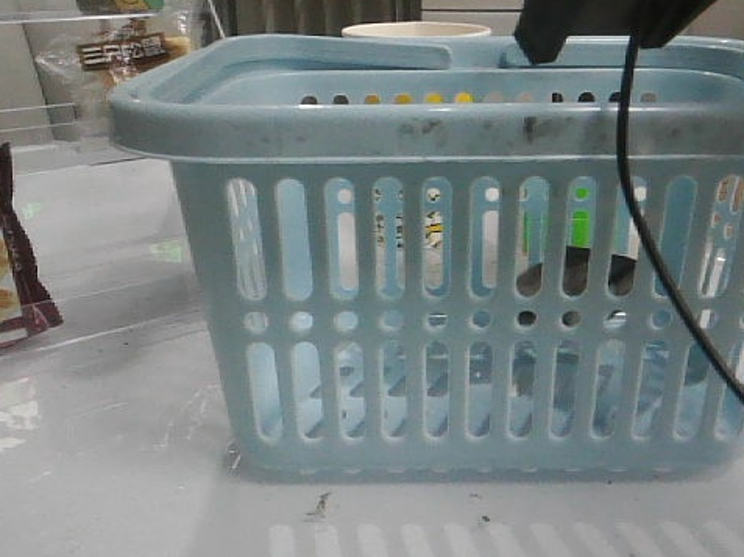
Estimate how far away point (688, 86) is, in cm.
46.5
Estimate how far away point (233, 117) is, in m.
0.27
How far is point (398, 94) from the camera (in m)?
0.47
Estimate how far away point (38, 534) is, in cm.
33.8
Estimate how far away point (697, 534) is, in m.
0.34
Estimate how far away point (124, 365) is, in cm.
47.4
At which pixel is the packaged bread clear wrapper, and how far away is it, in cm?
(78, 60), 54.6 cm
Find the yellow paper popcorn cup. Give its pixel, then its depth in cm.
(379, 31), 66.7 cm
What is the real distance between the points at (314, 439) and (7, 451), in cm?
16.8
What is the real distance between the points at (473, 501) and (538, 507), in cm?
3.0
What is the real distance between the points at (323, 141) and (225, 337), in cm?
11.0
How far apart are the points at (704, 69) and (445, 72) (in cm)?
15.5
